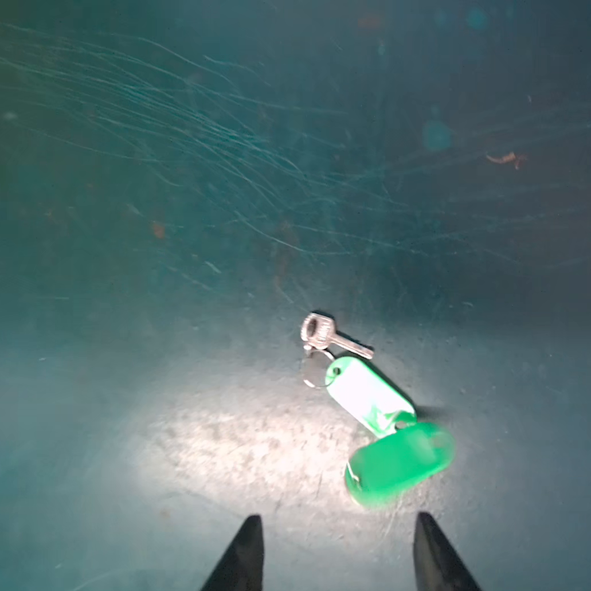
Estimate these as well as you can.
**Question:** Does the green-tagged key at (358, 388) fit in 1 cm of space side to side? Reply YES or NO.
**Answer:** NO

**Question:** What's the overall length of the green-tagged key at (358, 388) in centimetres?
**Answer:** 4.2 cm

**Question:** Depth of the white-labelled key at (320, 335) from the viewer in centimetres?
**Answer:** 18.8 cm

